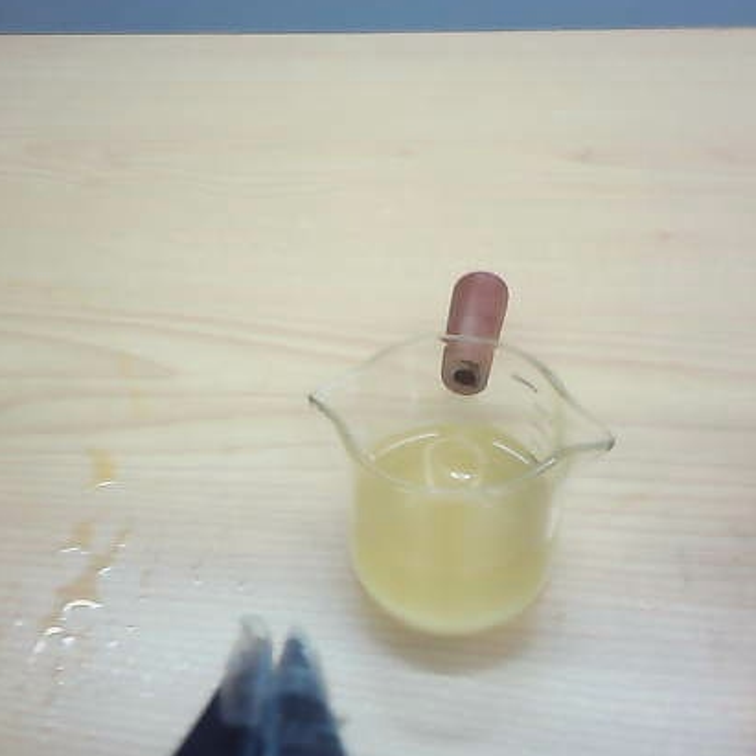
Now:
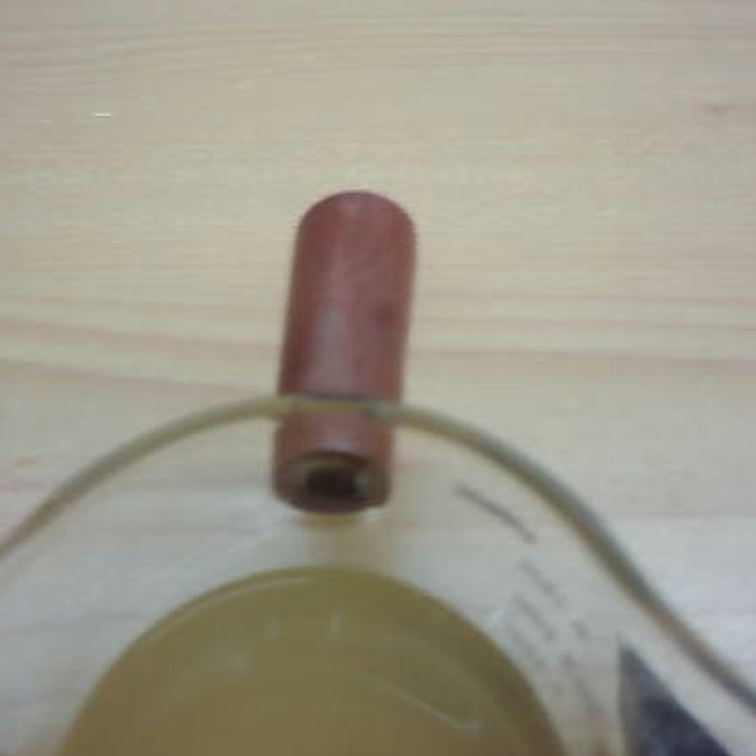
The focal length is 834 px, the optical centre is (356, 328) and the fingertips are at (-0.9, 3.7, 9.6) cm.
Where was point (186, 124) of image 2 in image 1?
[352, 232]
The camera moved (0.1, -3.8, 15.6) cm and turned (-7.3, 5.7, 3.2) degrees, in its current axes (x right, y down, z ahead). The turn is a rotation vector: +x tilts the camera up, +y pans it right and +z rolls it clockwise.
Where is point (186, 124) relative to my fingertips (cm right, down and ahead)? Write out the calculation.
In image 1: (352, 232)
Lens distortion: small
Without the rotation = (352, 232) rotated by (7.3, -5.7, -3.2) degrees = (259, 124)
Shift in x = 259 − 186 = 73 px
Pixels from centre = 259 − 356 = -97 px
Depth = (focal length × move right − pixels from centre × move ahead) / shift = (834 × 0.1 − (-97) × 15.6) / 73 = (83.4 − (-1513.2)) / 73 = 1596.6 / 73 = 21.9 cm
Right of the camera = (x − centre x) × depth / focal length = (186 − 356) × 21.9 / 834 = -4.5 cm
Down from the camera = (y − centre y) × depth / focal length = (124 − 328) × 21.9 / 834 = -5.4 cm
From the fingertips = (right, down, depth) − fingertips = (-4.5, -5.4, 21.9) − (-0.9, 3.7, 9.6) = (-3.6, -9.1, 12.3) cm
Is that point where the fingertips would close? no
